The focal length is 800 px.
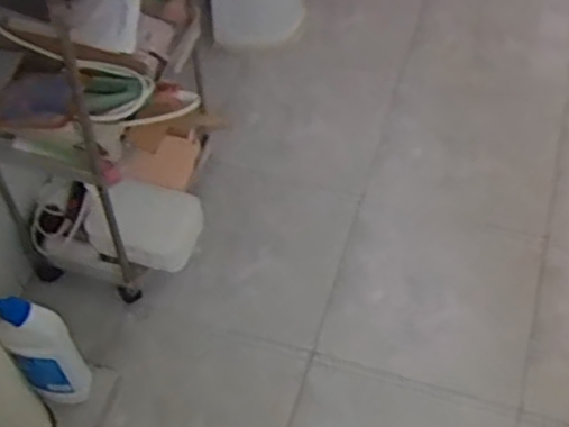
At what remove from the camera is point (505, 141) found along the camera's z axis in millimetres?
1277

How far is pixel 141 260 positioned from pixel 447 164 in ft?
1.665

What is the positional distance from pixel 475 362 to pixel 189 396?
1.302 ft

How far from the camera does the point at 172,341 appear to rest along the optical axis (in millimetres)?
1129

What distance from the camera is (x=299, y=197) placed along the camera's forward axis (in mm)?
1256

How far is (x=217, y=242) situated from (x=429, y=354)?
1.152 ft

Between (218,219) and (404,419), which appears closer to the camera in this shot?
(404,419)

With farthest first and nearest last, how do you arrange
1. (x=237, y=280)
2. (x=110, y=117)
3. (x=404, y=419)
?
1. (x=237, y=280)
2. (x=404, y=419)
3. (x=110, y=117)

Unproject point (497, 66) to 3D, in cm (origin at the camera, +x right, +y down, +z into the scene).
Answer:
(36.3, -25.0, 137.3)

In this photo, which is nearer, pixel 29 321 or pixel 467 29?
pixel 29 321

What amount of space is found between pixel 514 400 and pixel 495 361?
6.0 cm

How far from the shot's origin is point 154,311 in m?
1.132

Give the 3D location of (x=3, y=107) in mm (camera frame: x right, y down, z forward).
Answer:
(-311, -118, 877)

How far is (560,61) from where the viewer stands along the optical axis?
1381 millimetres

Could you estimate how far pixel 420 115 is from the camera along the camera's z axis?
1.315 metres

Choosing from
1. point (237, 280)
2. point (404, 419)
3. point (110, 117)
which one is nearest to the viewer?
point (110, 117)

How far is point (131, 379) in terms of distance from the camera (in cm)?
108.6

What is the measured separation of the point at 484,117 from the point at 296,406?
0.573 meters

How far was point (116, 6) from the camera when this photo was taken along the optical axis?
3.046 feet

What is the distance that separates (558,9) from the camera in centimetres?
146.7

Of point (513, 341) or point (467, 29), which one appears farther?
point (467, 29)

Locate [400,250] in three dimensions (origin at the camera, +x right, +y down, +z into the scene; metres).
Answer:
(0.174, 0.055, 1.210)

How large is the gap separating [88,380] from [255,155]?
448 mm
